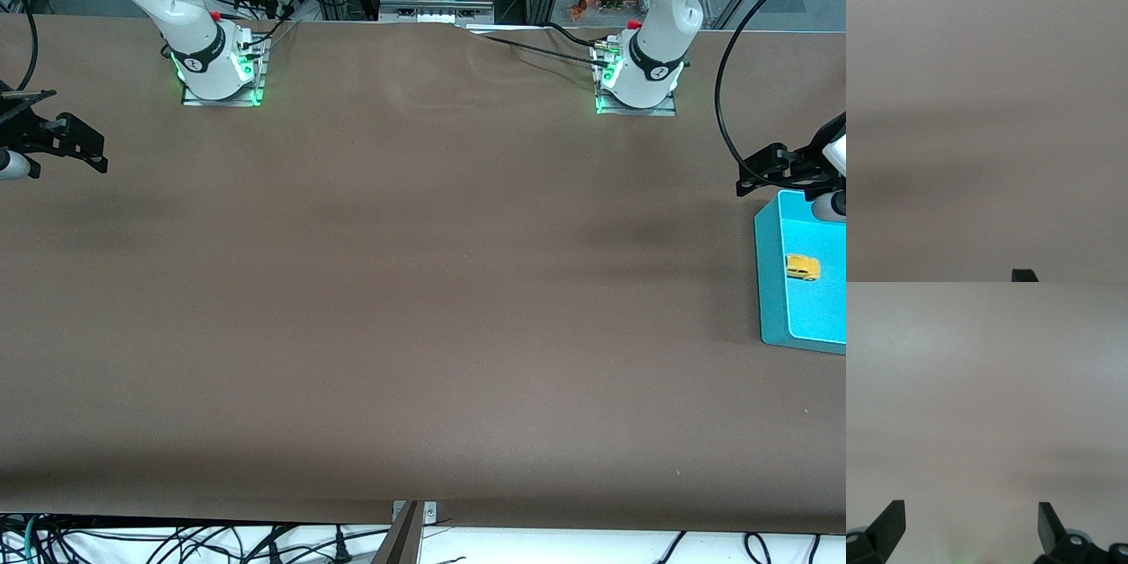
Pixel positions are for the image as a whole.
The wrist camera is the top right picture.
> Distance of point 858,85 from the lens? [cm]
54.3 cm
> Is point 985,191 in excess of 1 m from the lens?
no
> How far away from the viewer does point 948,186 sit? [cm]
61.4 cm
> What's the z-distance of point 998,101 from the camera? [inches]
23.2 in
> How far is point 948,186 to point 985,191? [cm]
5.5 cm
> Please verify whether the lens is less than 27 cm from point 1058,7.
no
